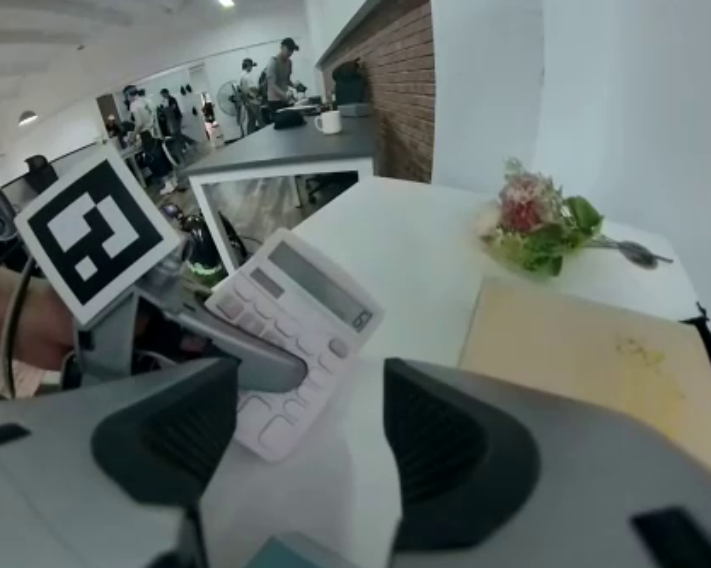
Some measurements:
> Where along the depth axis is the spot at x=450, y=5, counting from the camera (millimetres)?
Depth: 379 millimetres.
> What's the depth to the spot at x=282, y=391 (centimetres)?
Depth: 16.2 centimetres.
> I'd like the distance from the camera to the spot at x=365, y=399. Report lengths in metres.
I'd estimate 0.202 metres.
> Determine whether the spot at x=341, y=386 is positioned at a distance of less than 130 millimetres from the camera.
no
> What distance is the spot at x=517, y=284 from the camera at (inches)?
It's about 10.9 inches away.
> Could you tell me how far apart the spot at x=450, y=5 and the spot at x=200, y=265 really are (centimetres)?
Just about 162.5 centimetres.
